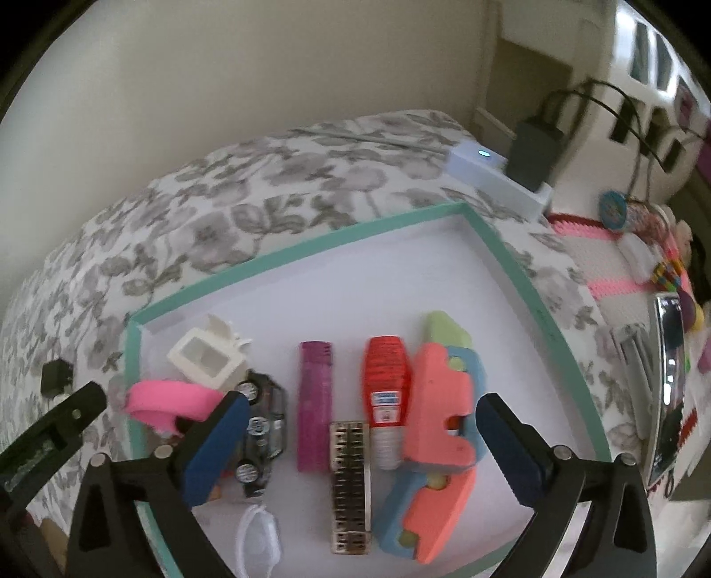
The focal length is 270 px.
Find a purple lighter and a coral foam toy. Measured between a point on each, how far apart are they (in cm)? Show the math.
Purple lighter: pixel (316, 400), depth ≈ 15.0 cm
Coral foam toy: pixel (437, 431), depth ≈ 11.2 cm
Offset in the image plane ≈ 6.0 cm
Depth offset = 15.0 - 11.2 = 3.8 cm
Distance = sqrt(offset in the image plane^2 + depth offset^2) = sqrt(6.0^2 + 3.8^2) = 7.1 cm
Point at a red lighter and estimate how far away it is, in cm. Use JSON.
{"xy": [384, 391], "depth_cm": 14.2}
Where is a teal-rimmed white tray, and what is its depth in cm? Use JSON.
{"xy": [311, 249], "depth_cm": 18.8}
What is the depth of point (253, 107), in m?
0.308
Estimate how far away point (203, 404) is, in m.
0.106
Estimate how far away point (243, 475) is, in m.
0.111
